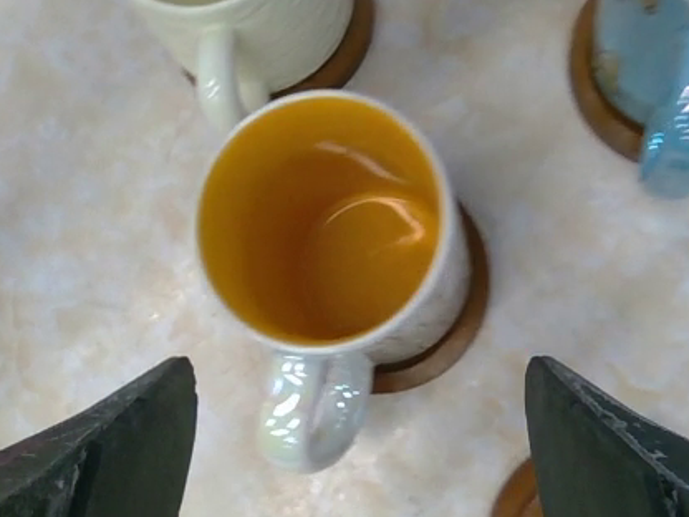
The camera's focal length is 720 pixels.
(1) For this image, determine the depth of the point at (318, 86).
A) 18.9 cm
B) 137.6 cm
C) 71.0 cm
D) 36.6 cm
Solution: D
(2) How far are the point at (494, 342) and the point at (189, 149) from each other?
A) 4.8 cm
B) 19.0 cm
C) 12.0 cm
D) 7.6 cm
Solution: B
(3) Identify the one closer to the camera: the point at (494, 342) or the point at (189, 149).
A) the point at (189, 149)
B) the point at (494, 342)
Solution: B
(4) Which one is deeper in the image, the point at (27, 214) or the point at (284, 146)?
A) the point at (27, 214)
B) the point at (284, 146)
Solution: A
